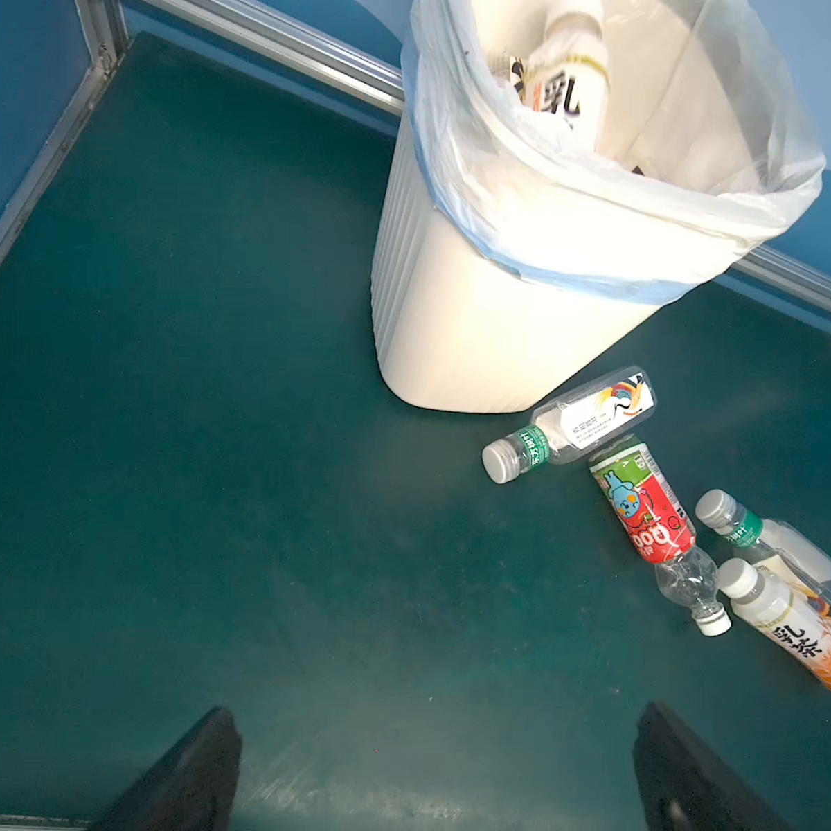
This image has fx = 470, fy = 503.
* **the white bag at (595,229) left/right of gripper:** right
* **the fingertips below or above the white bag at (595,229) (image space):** below
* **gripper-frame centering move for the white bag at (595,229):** 0.092 meters to the right / 0.066 meters up
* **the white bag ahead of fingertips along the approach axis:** 0.231 meters
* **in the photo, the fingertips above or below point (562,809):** above
